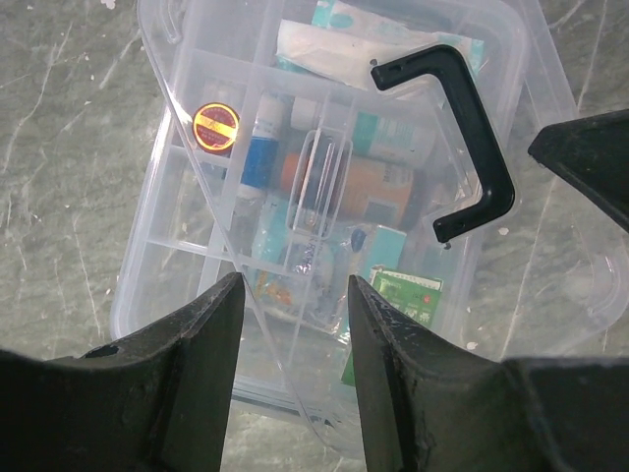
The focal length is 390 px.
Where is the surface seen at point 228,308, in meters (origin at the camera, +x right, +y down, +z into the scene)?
(-0.027, 0.022, 0.123)

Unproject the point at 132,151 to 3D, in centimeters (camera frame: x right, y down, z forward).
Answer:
(-14.5, -6.9, 30.5)

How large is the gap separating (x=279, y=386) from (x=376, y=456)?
0.101 meters

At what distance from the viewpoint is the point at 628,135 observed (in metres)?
0.128

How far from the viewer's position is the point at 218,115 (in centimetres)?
18.7

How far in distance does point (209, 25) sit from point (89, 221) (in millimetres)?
200

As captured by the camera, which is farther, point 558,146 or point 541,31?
point 541,31

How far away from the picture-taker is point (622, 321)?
30.5cm

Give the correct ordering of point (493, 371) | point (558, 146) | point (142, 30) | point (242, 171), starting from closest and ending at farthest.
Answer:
point (493, 371) → point (558, 146) → point (242, 171) → point (142, 30)

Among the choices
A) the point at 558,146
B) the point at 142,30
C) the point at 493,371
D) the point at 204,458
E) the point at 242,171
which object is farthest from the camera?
the point at 142,30

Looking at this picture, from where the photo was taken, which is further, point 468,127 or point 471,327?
point 471,327

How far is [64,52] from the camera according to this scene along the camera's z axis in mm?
304

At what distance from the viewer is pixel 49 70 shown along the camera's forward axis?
304 mm

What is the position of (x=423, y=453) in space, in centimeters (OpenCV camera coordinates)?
(1.8, 3.6, 6.4)

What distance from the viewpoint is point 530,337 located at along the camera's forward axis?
30.5 cm

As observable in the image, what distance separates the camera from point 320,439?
1.003 feet

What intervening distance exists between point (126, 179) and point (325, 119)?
0.196m

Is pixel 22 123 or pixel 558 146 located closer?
pixel 558 146

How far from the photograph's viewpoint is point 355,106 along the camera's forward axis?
0.185 m

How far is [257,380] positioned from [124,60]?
0.271 m

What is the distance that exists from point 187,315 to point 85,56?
0.983 ft

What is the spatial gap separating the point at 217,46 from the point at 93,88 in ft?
0.591

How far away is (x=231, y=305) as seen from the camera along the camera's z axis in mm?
128
